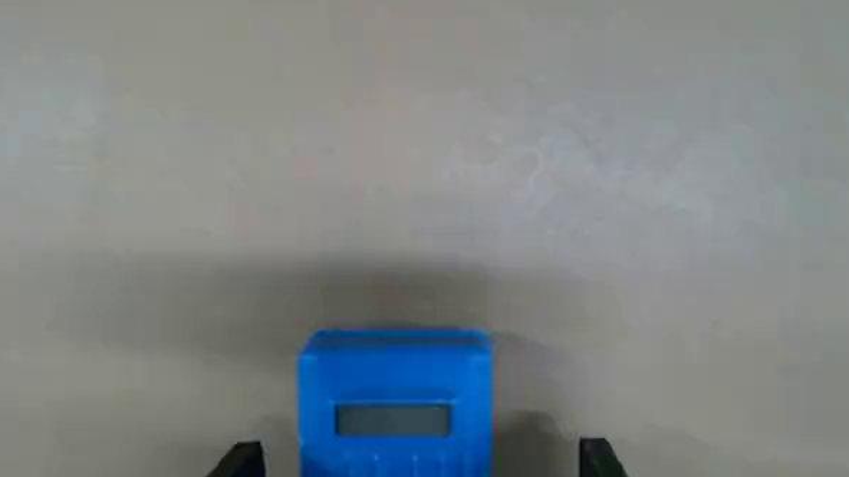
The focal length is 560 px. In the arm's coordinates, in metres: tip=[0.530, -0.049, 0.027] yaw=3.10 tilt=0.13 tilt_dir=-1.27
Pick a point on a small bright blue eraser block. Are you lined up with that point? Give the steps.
Small bright blue eraser block: pixel (397, 438)
Spot straight below the gripper: (426, 445)
Gap right in the image ≈ -0.007 m
Gap up in the image ≈ 0.005 m
Image right, in the arm's axes = (cos(yaw), sin(yaw)) = (cos(3.10), sin(3.10)) = (-0.999, 0.042)
Image up, in the arm's axes = (-sin(yaw), cos(yaw)) = (-0.042, -0.999)
Move = gap right × image right + gap up × image up = -0.007 × (-0.999, 0.042) + 0.005 × (-0.042, -0.999) = (0.007, -0.005) m
Target = tip + move = (0.530, -0.049) + (0.007, -0.005) = (0.537, -0.054) m
Distance to move = √(0.007² + (-0.005)²) = 0.009 m
Lined up (within 0.02 m)? 0.009 < 0.02, so yes
